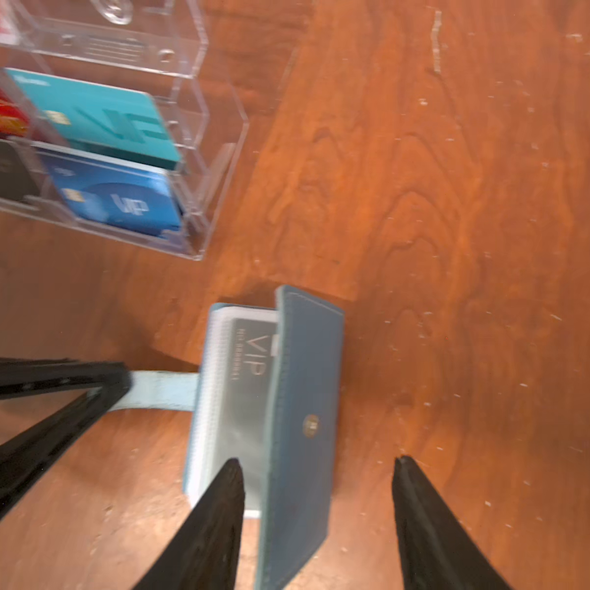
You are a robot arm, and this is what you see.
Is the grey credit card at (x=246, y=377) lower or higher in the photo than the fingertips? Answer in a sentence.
The grey credit card at (x=246, y=377) is higher in the photo.
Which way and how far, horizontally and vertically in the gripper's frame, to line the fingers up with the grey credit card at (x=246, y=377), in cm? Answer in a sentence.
The in-plane displacement from the gripper axis to the grey credit card at (x=246, y=377) amounts to 3.7 centimetres left and 3.2 centimetres down.
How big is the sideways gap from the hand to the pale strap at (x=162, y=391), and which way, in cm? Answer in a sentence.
The lateral offset of the pale strap at (x=162, y=391) from the gripper fingertips is 9.1 centimetres left.
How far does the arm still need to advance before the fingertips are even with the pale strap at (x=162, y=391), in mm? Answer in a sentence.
To be level with the pale strap at (x=162, y=391), the gripper must still advance 91 millimetres.
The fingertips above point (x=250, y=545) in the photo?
Yes.
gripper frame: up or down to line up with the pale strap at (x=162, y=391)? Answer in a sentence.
In the gripper's own frame, pointing straight at the pale strap at (x=162, y=391) requires the gripper to move down.
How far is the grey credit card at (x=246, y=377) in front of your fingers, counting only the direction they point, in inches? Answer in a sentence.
In the pointing direction, the distance still to close between the jaws and the grey credit card at (x=246, y=377) is 3.0 inches.
